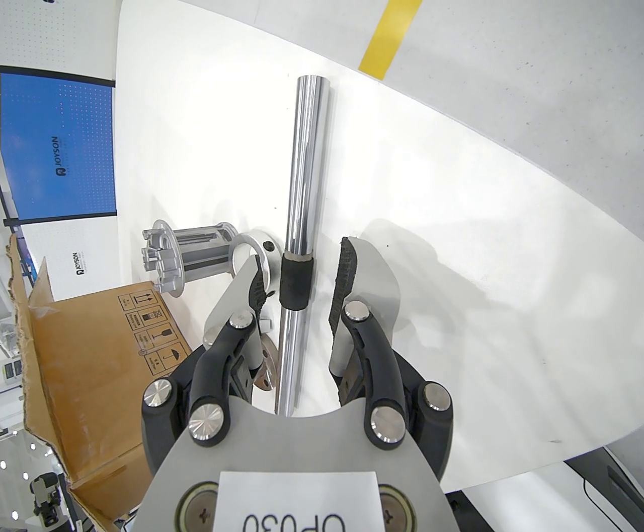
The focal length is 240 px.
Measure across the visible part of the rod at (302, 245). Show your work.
Actual size ≈ 1.6 cm
Opposite edges: (285, 244), (312, 246)
Apparent size = √((312 − 285)² + (246 − 244)²) = 27 px
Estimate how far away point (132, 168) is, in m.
0.370
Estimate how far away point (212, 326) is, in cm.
8.9
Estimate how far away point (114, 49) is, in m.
1.893
